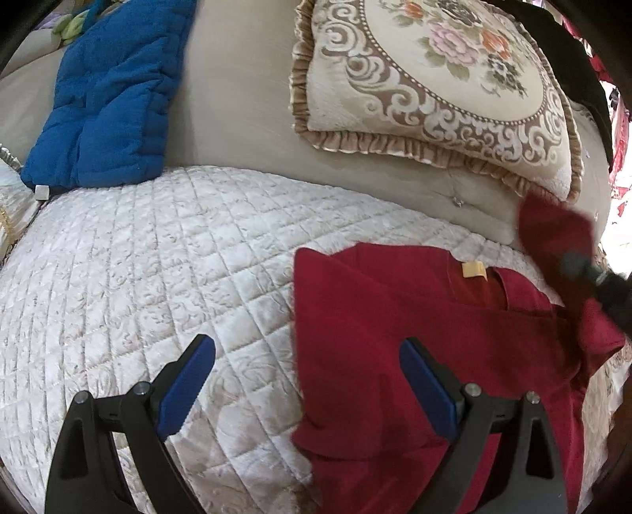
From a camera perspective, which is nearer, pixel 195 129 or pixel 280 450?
pixel 280 450

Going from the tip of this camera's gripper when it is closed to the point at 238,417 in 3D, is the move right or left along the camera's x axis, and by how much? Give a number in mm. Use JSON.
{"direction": "left", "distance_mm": 42}

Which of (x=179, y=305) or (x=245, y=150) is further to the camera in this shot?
(x=245, y=150)

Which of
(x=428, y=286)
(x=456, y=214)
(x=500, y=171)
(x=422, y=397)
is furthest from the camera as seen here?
(x=456, y=214)

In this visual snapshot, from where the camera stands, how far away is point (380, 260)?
0.726 ft

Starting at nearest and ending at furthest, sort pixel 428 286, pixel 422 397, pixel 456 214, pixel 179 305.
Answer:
pixel 422 397, pixel 179 305, pixel 428 286, pixel 456 214

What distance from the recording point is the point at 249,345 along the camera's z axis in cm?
16.8

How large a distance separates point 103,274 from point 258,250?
0.572ft

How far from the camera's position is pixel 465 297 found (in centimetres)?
21.6

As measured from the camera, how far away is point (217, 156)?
39.9 centimetres

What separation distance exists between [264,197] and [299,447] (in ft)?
0.94

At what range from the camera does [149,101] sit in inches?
10.08

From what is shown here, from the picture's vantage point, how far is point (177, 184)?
1.043 ft

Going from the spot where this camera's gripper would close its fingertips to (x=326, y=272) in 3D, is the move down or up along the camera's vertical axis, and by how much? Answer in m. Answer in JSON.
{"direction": "up", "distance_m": 0.032}

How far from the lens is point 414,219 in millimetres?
319

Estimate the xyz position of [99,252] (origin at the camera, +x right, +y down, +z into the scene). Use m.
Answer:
(-0.241, -0.020, 0.208)

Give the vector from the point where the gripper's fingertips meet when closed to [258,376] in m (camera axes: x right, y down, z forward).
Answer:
(-0.032, 0.039, 0.022)

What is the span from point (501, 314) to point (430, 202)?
0.22 metres

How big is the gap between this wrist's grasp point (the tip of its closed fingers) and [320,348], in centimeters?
2.5

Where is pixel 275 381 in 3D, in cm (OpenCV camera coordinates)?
(-2.0, 7.7, 15.2)

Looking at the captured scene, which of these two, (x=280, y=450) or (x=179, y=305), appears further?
(x=179, y=305)

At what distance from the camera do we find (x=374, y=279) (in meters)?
0.21

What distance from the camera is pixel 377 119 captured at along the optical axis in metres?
0.23

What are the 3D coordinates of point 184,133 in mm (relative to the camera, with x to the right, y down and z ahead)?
(-235, -267, 376)

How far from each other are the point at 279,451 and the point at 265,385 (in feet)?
0.15

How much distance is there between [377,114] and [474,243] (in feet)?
0.80

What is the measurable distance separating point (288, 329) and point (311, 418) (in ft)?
0.24
